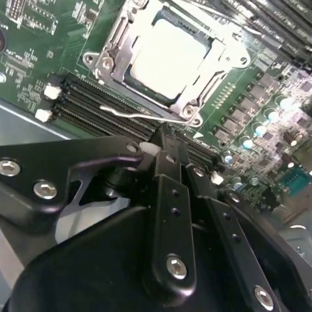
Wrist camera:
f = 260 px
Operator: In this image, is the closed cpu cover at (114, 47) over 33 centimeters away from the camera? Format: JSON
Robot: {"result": false}
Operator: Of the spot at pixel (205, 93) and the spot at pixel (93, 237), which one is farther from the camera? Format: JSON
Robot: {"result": "spot at pixel (205, 93)"}
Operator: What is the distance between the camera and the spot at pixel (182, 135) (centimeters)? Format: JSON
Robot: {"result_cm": 21.4}
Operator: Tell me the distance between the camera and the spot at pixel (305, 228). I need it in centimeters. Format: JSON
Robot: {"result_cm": 21.2}
